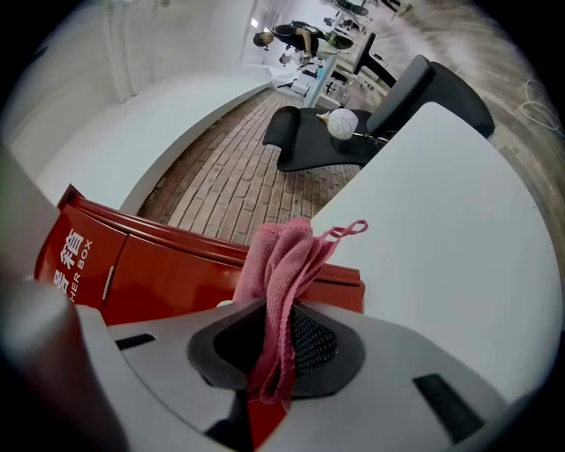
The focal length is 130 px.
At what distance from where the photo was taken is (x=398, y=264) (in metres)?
0.134

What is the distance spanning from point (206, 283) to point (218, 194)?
59.0 centimetres

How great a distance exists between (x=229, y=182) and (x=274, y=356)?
28.23 inches

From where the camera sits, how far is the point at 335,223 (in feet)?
0.953

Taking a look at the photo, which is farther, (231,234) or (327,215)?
(231,234)

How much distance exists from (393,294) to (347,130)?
23.58 inches

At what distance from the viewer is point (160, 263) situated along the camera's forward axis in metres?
0.102

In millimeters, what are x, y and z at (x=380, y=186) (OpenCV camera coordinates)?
(169, -78, 185)

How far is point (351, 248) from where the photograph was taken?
0.226m

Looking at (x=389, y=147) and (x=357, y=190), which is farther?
(x=357, y=190)

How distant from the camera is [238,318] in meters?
0.070

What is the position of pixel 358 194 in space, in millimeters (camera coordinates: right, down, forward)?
(157, -76, 234)

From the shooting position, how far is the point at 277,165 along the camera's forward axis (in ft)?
2.245

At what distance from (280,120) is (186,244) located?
2.817 ft

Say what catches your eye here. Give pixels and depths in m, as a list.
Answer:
- pink cloth [283,264]: 0.104 m

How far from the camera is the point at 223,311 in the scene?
0.250 feet

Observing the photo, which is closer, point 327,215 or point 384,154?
point 384,154

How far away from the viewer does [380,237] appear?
0.170 m
